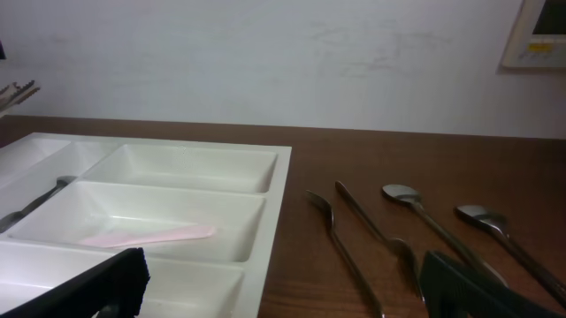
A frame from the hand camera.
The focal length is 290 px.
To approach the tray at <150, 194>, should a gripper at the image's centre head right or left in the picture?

left

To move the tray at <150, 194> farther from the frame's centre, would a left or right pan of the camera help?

right

